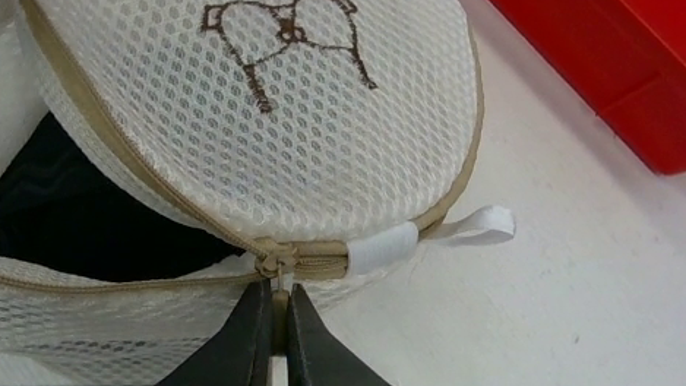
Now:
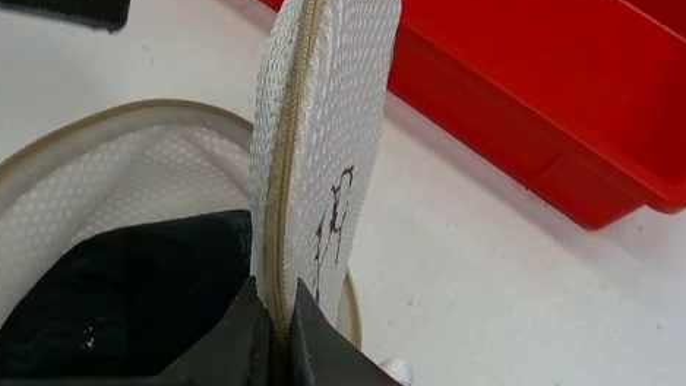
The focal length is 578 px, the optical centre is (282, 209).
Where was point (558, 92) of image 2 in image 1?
[662, 4]
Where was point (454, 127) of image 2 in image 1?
[527, 25]
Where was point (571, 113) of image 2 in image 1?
[672, 32]
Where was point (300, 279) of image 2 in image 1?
moved
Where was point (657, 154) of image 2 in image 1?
out of view
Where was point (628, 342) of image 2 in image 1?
[668, 307]
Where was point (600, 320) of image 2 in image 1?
[643, 278]
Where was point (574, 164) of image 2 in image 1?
[665, 92]
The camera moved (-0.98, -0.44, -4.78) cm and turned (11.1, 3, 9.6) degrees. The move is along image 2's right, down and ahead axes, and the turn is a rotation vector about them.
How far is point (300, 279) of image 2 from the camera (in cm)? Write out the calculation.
Same point in image 1: it moved, so can't triangulate
Depth by eye ≈ 13.4 cm
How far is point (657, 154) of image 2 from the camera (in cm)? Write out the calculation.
Same point in image 1: out of view, so can't triangulate
Depth by eye ≈ 41.0 cm
